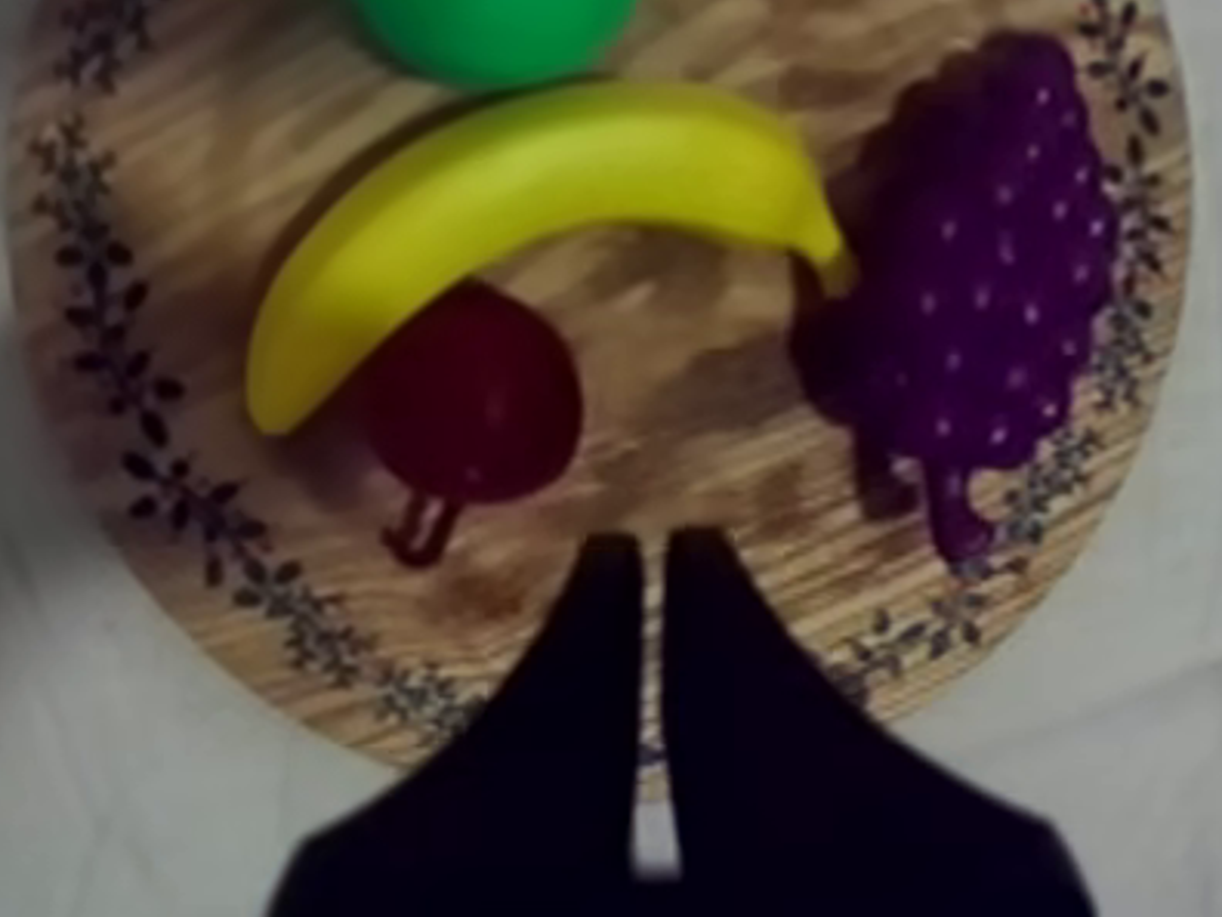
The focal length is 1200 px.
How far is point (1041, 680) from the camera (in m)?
0.358
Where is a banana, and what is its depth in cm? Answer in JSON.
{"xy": [523, 220], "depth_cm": 26.3}
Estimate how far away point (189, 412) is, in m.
0.283
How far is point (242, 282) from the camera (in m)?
0.284
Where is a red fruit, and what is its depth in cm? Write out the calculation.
Position in the image: (473, 390)
Edges: (383, 466), (564, 342)
Apparent size = √((564 − 383)² + (466 − 342)²) = 219 px
True size ≈ 5.0 cm
Distance from the camera = focal length × true size / apparent size = 1200 × 5.0 / 219 = 27.4 cm
